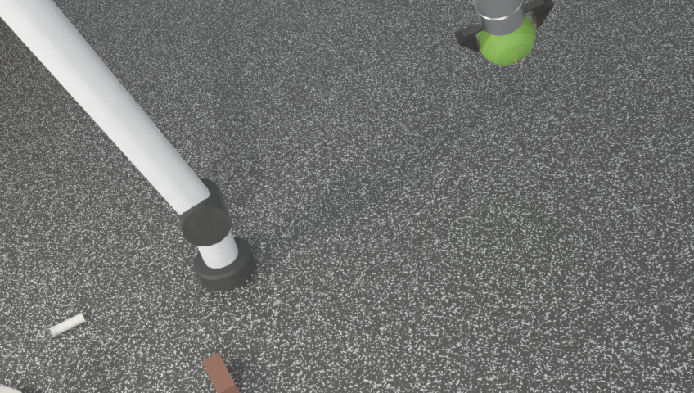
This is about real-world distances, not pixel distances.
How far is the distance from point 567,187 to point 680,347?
1.054 feet

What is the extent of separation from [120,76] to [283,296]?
3.086 ft

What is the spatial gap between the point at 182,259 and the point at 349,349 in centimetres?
35.5

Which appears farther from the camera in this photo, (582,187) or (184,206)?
(582,187)

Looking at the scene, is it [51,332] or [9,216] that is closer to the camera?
[51,332]

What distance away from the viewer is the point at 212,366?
0.85 metres

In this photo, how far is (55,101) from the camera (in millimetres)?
1601

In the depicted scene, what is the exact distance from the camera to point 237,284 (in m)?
0.99

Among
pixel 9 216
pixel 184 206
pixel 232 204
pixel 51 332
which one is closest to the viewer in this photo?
pixel 184 206

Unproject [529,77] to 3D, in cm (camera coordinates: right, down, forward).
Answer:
(36.2, -23.6, 129.1)

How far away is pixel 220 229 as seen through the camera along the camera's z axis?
929 mm

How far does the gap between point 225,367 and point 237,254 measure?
0.20 metres

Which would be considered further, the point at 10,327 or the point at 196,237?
the point at 10,327

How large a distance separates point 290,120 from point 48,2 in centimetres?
65.7

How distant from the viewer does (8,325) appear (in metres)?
1.02

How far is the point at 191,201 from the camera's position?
899 mm

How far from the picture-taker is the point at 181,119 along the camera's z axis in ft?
4.66

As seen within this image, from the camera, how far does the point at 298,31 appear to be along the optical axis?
1.65 metres

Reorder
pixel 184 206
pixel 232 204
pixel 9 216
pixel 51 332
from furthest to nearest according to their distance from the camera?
pixel 9 216
pixel 232 204
pixel 51 332
pixel 184 206

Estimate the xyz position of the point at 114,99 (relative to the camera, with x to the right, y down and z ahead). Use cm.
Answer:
(-28.0, -11.7, 78.4)

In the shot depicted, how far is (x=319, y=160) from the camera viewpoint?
120.7 cm

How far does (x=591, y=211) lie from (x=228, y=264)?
0.55 m

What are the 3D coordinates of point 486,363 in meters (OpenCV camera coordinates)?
(0.175, 0.209, 0.814)
